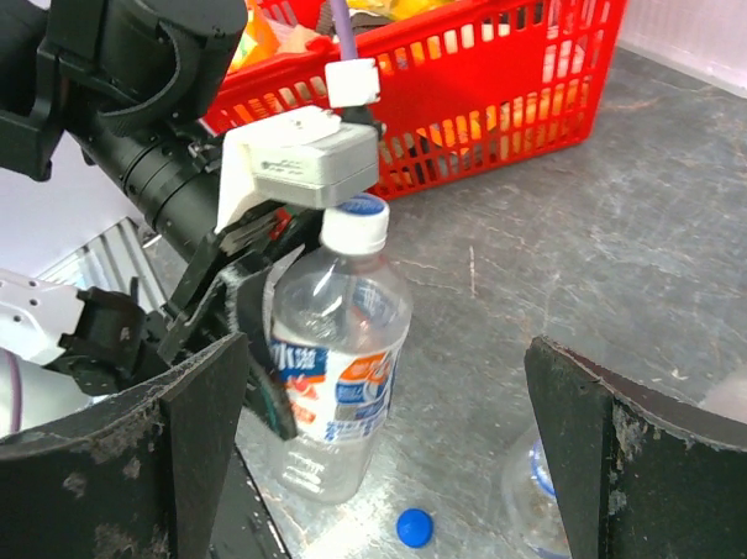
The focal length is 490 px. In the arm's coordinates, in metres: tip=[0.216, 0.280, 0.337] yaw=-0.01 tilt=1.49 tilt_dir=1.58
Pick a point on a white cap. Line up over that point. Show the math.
White cap: at (354, 225)
Going straight down, the gripper lands at: (486, 516)
Gap right in the picture ≈ -0.021 m
Gap up in the picture ≈ 0.075 m
Picture right, in the arm's axes = (cos(yaw), sin(yaw)) = (cos(-0.01), sin(-0.01)) = (1.000, -0.010)
Picture up, in the arm's axes = (-sin(yaw), cos(yaw)) = (0.010, 1.000)
Move = gap right × picture right + gap up × picture up = -0.021 × (1.000, -0.010) + 0.075 × (0.010, 1.000) = (-0.020, 0.075) m
Target = tip + move = (0.216, 0.280) + (-0.020, 0.075) = (0.196, 0.355) m
Length of the move = √((-0.020)² + 0.075²) = 0.078 m
Lined up before moving (within 0.02 m)? 0.078 ≥ 0.02, so no
